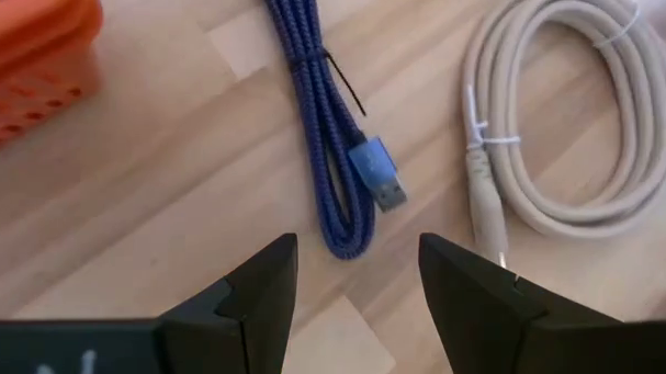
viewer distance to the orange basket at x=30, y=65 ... 3in.
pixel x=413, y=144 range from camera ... 7in.
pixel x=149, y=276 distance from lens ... 5in.
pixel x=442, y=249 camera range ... 4in.
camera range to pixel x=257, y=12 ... 6in.
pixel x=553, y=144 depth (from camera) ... 8in.
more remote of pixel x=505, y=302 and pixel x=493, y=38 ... Pixel x=493, y=38.
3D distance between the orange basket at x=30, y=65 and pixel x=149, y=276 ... 3in.
